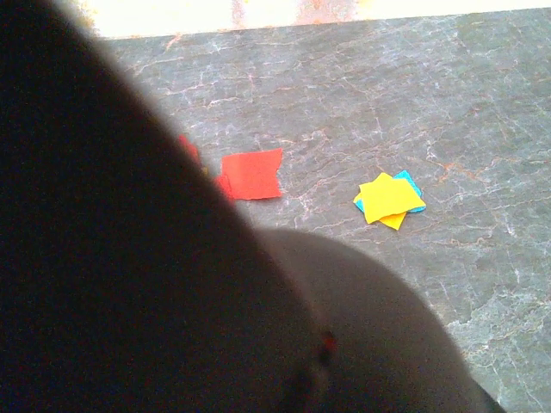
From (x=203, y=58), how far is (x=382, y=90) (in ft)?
0.824

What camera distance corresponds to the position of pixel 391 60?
42.8 centimetres

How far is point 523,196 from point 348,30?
1.025 feet

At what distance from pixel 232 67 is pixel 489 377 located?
435mm

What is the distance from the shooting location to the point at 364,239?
0.310 meters

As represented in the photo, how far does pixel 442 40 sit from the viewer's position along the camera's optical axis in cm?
43.7

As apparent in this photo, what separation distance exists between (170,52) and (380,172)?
35.4cm

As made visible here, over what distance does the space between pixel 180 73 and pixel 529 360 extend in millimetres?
486

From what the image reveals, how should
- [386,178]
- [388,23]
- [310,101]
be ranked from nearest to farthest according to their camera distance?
[386,178], [310,101], [388,23]

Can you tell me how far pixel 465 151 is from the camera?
34.5cm

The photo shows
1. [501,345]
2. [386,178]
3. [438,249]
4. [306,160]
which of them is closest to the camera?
[501,345]

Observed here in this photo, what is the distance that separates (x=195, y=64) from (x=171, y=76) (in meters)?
0.037

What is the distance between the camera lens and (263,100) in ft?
1.366

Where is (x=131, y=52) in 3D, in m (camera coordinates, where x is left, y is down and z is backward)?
(0.221, -0.225, -0.499)

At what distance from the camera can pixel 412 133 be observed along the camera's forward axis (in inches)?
14.35

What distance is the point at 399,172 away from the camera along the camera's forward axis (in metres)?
0.342

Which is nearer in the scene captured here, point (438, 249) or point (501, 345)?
point (501, 345)

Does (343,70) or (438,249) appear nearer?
(438,249)

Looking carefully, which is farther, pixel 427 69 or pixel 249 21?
pixel 249 21

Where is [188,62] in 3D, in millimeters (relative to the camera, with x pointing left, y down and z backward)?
(127, -199, -471)

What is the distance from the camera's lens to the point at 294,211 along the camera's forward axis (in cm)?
33.3

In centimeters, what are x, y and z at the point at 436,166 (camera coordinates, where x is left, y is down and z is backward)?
(-16.0, -3.8, -34.1)

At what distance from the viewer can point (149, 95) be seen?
44.4 cm
